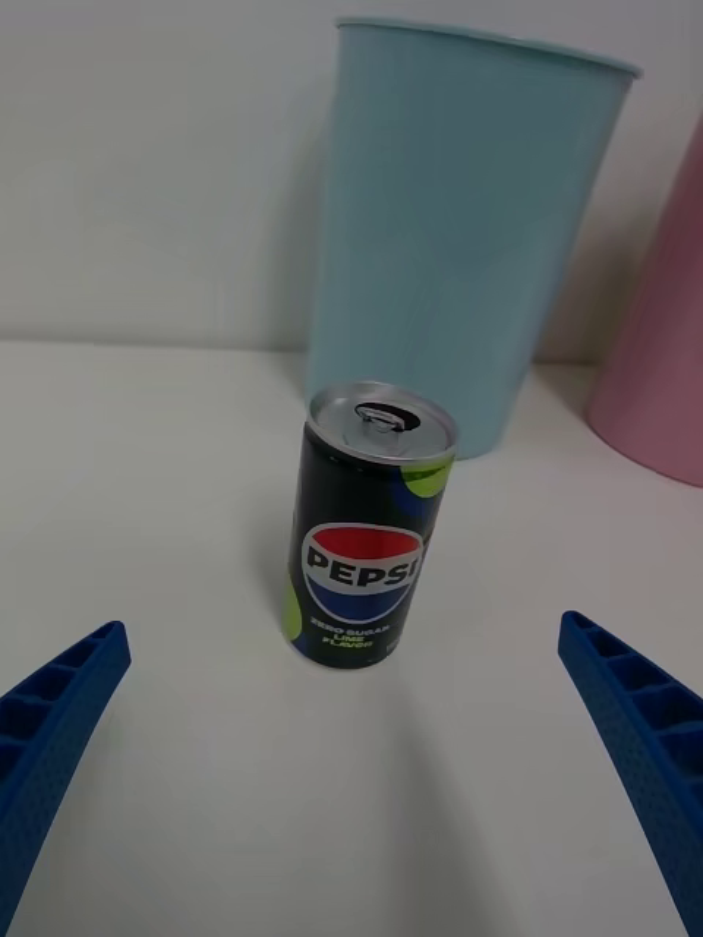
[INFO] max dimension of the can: 11.2 centimeters
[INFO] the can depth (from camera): 17.9 centimeters
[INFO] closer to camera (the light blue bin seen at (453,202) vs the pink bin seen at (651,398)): the light blue bin
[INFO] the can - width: 5.0 centimeters
